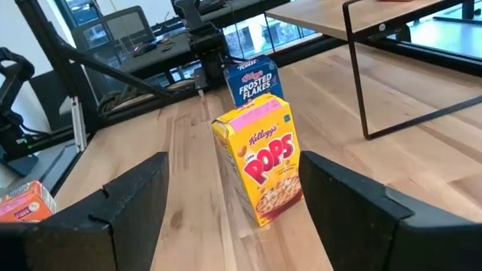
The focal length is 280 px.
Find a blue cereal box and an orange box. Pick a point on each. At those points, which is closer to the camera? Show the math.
Blue cereal box: pixel (251, 77), depth ≈ 41.7 cm
Orange box: pixel (27, 204), depth ≈ 27.8 cm
Depths: 27.8 < 41.7
Closer: orange box
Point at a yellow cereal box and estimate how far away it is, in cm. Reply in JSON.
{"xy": [254, 128], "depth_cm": 27.0}
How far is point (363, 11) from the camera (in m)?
0.38
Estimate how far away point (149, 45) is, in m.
1.33
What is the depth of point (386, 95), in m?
0.46
